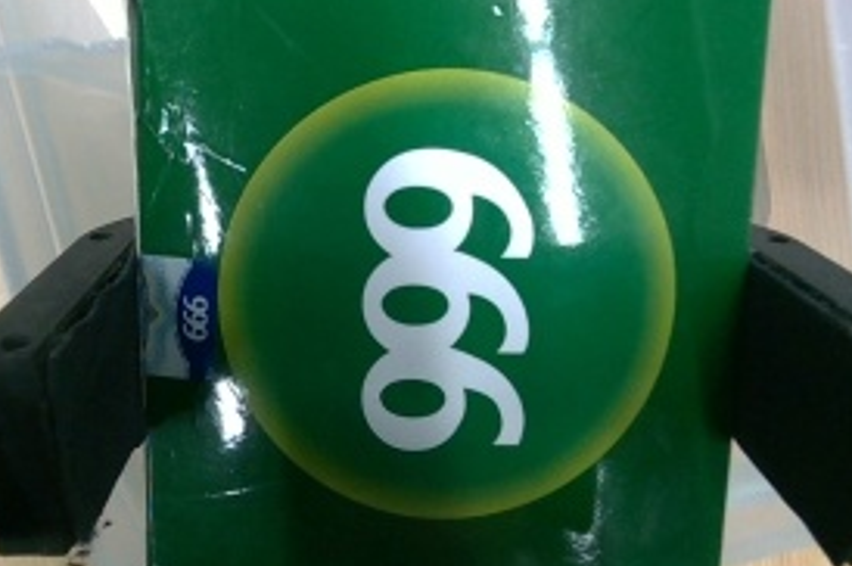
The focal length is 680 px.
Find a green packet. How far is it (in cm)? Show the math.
Pixel: (446, 110)
Edges: (142, 253), (745, 258)
Apparent span = sqrt((745 - 142)**2 + (258 - 253)**2) = 603 px
Real span ~ 7.0 cm
Distance from the camera = focal length * real span / apparent span = 680 * 7.0 / 603 = 7.9 cm
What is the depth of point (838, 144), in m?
0.21
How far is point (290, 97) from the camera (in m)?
0.07
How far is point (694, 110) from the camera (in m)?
0.07
